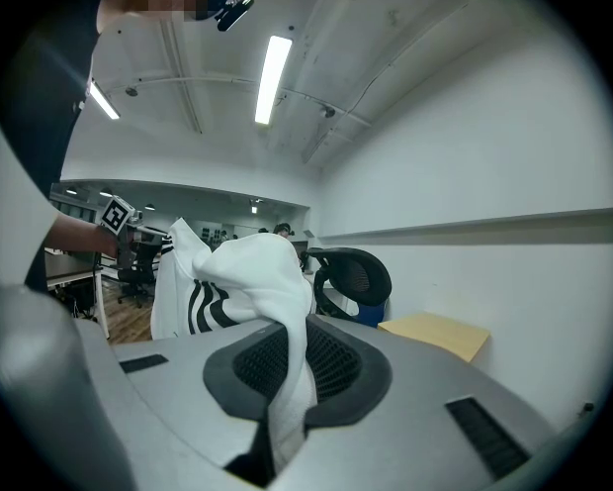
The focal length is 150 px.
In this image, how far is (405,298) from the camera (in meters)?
1.328

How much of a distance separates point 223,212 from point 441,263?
644.1 centimetres

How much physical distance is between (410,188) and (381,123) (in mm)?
1128

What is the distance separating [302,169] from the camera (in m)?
3.217

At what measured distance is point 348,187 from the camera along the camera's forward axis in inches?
90.00

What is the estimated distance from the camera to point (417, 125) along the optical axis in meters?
1.060

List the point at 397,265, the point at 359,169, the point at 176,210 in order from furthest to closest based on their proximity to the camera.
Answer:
1. the point at 176,210
2. the point at 359,169
3. the point at 397,265

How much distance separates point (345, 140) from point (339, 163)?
1.470 ft

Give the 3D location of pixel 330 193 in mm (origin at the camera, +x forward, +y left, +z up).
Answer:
(2846, -482, 1030)

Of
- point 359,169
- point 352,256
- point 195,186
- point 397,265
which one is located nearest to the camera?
point 352,256

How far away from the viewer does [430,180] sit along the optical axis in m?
1.034

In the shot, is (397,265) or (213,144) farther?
(213,144)

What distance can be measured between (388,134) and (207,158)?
3278mm

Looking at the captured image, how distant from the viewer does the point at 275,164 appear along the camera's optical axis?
2999 millimetres

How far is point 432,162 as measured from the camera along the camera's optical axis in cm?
99.1

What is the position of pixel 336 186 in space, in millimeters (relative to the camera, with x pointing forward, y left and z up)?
(2645, -564, 1097)

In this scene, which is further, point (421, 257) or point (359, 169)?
point (359, 169)

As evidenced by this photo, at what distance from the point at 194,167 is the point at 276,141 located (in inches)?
70.15

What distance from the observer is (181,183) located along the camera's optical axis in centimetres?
234.0

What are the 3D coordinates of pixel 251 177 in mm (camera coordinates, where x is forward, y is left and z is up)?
(2835, 1142, 1404)

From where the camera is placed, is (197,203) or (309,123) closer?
(309,123)

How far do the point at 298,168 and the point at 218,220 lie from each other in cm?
403.8

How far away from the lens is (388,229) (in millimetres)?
1526
